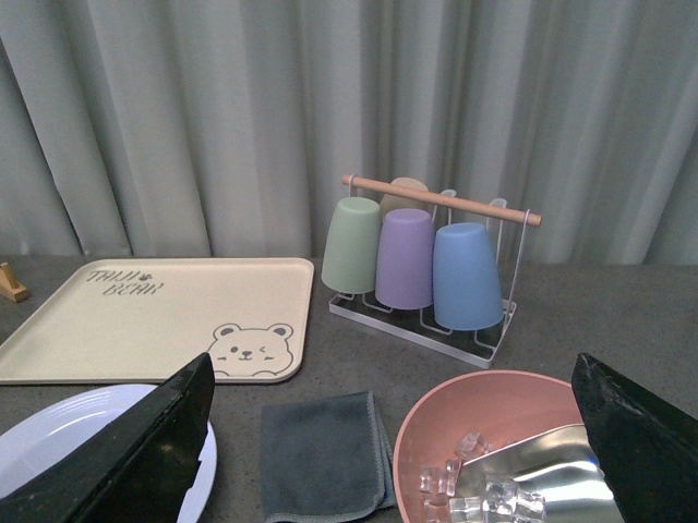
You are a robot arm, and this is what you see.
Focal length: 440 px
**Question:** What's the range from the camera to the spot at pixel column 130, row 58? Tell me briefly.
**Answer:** Somewhere near 58.2 cm.

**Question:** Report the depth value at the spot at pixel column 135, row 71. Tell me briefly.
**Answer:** Close to 59.1 cm.

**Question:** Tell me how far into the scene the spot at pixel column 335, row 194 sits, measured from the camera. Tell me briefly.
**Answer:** Somewhere near 71.3 cm.

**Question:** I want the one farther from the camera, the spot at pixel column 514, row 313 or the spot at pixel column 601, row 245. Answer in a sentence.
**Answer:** The spot at pixel column 601, row 245 lies farther out.

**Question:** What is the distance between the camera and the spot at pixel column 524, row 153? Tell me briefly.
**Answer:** Roughly 68.1 cm from the viewpoint.

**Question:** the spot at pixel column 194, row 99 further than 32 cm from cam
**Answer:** Yes

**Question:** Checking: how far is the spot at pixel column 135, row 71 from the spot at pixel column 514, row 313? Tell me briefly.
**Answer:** 62.2 cm or so.

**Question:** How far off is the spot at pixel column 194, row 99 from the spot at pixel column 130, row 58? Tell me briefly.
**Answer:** ~9.4 cm

